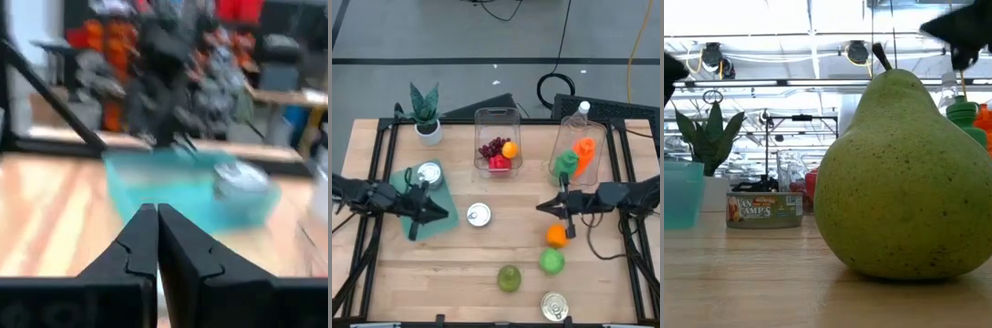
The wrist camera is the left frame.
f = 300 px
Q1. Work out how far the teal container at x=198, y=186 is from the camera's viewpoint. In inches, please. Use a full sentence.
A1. Seen from the camera, the teal container at x=198, y=186 lies at a depth of 24.0 in.

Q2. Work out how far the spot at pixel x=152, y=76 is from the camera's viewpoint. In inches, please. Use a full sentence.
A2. Seen from the camera, the spot at pixel x=152, y=76 lies at a depth of 16.4 in.

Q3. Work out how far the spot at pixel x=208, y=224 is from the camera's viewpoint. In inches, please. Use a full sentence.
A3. Seen from the camera, the spot at pixel x=208, y=224 lies at a depth of 18.2 in.

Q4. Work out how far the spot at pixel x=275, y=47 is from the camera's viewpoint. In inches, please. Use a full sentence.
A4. Seen from the camera, the spot at pixel x=275, y=47 lies at a depth of 81.5 in.

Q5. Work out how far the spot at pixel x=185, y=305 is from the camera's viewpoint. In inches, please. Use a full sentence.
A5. Seen from the camera, the spot at pixel x=185, y=305 lies at a depth of 2.8 in.

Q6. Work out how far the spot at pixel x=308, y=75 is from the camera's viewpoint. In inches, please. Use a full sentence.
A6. Seen from the camera, the spot at pixel x=308, y=75 lies at a depth of 88.5 in.

